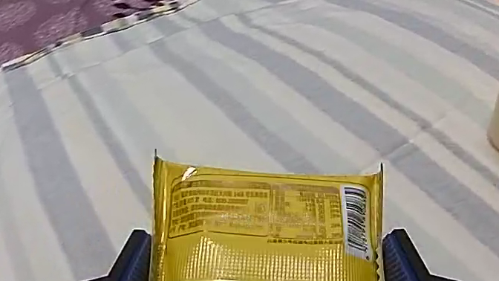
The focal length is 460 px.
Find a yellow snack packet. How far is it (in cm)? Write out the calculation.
Pixel: (255, 256)
Opposite edges: (151, 250), (378, 260)
Size in pixels = √((378 − 151)² + (260 − 250)²) = 227 px
True size ≈ 5.9 cm
Depth = focal length × true size / size in pixels = 460 × 5.9 / 227 = 12.0 cm
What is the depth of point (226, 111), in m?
0.38
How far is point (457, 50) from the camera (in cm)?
43.5
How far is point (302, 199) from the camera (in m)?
0.12
